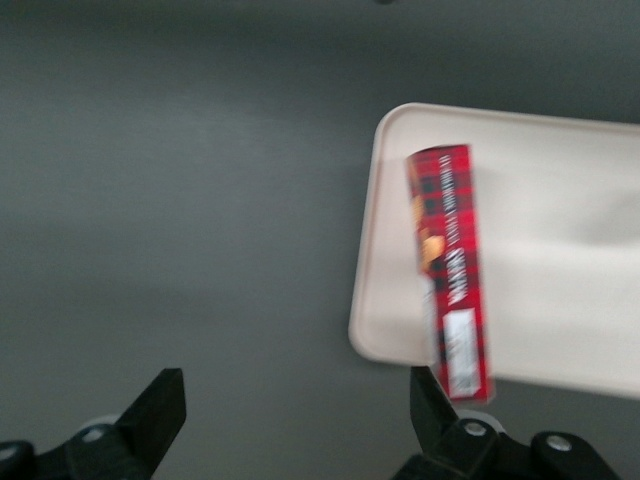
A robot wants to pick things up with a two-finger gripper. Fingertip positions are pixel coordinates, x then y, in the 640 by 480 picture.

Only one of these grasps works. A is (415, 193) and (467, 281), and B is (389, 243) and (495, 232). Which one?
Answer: B

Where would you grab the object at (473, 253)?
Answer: [[407, 278], [483, 268]]

